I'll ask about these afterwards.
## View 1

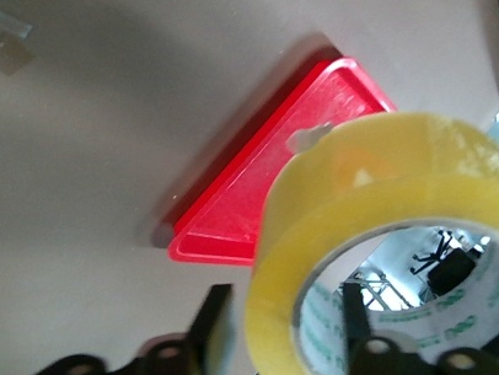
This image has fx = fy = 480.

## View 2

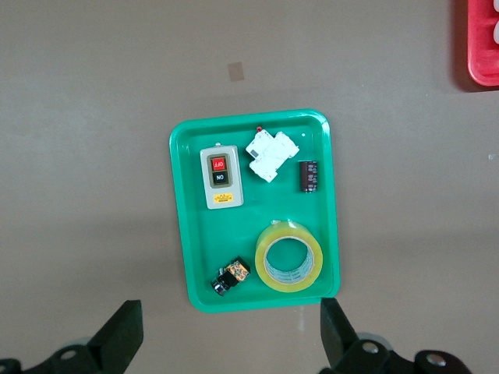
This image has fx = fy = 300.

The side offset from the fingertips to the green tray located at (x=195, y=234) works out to 3.5 inches to the left.
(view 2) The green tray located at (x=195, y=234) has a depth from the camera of 20.6 inches.
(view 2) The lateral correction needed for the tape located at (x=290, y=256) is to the right.
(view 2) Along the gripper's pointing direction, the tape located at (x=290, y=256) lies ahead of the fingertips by 14.6 inches.
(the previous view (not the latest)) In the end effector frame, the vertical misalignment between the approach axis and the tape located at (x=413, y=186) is 1.7 inches up.
